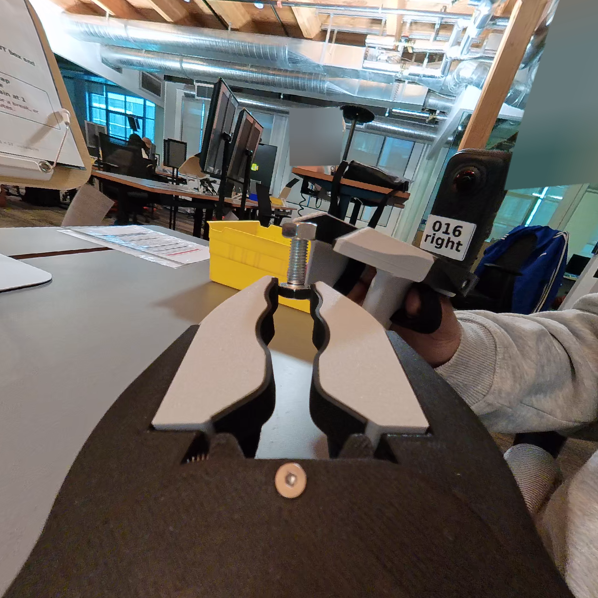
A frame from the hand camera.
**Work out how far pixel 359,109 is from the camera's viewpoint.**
277 cm from the camera.

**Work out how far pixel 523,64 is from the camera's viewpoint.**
255 cm from the camera.

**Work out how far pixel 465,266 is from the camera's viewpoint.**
22 cm from the camera.

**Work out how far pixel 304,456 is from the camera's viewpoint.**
19 cm from the camera.

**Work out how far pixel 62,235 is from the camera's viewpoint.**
52 cm from the camera.

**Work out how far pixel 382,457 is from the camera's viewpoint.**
6 cm from the camera.

